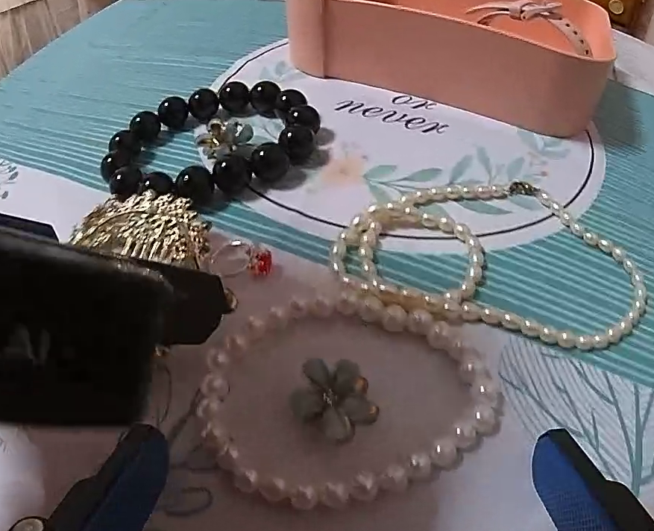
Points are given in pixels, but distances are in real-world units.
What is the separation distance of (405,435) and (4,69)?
1.966 m

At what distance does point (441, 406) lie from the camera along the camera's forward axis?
12.0cm

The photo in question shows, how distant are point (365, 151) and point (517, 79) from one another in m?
0.079

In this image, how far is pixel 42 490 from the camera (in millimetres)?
103

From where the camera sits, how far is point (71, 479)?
106mm

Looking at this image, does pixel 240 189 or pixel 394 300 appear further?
pixel 240 189

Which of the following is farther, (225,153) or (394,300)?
(225,153)

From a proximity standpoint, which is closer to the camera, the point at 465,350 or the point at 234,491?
the point at 234,491

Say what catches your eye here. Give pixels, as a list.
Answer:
- pearl bracelet [347, 403]

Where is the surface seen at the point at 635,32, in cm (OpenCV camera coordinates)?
(61.5, -49.4, 68.5)

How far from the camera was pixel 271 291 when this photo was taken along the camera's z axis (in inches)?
5.66

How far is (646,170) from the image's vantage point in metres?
0.189

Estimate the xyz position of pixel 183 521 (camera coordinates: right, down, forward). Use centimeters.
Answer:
(-3.8, 6.5, 10.1)

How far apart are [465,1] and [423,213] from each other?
0.213m

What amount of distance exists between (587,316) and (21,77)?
382mm

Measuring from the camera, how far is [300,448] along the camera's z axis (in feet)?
0.372

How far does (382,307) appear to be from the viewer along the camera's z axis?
0.138 metres

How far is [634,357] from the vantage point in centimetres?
12.7
